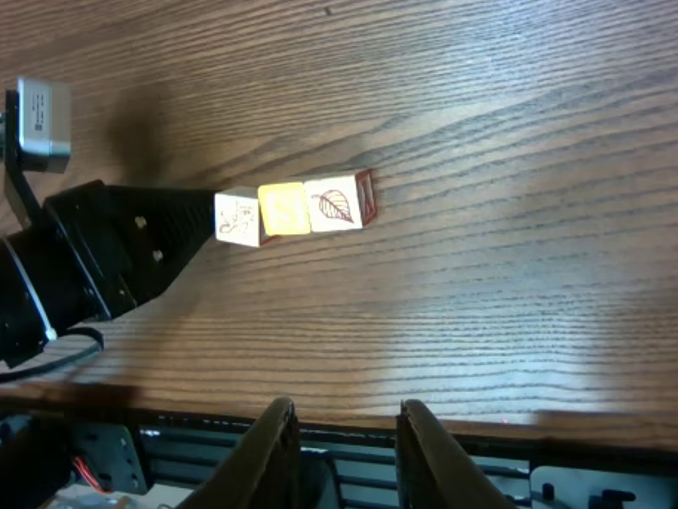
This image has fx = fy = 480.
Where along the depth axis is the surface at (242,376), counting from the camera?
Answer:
369 mm
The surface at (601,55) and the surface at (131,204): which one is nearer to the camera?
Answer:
the surface at (601,55)
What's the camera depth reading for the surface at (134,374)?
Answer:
411 mm
